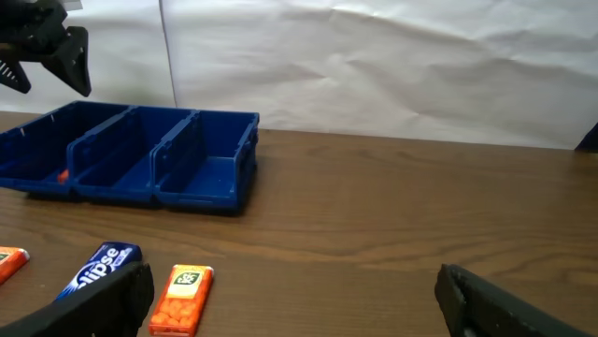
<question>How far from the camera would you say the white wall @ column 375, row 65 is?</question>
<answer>Roughly 54.2 cm.</answer>
